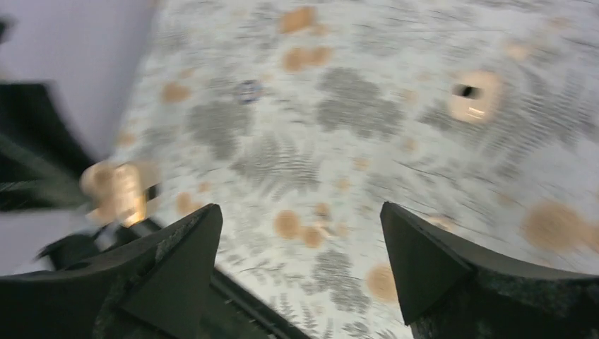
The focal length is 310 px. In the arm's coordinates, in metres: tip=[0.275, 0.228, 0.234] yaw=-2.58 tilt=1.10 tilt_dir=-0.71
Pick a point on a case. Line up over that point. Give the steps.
Case: at (116, 190)
Spot straight below the gripper: (405, 214)
Error right in the picture ≈ -0.181 m
Error up in the picture ≈ 0.018 m
Picture right, in the arm's axes = (cos(yaw), sin(yaw)) = (cos(-2.58), sin(-2.58)) = (-0.846, -0.533)
Picture up, in the arm's axes = (-sin(yaw), cos(yaw)) = (0.533, -0.846)
Move = error right × picture right + error up × picture up = -0.181 × (-0.846, -0.533) + 0.018 × (0.533, -0.846) = (0.163, 0.081) m
Goal = tip + move = (0.275, 0.228) + (0.163, 0.081) = (0.438, 0.309) m
Length of the move = √(0.163² + 0.081²) = 0.182 m
Already lined up (within 0.02 m)? 0.182 ≥ 0.02, so no
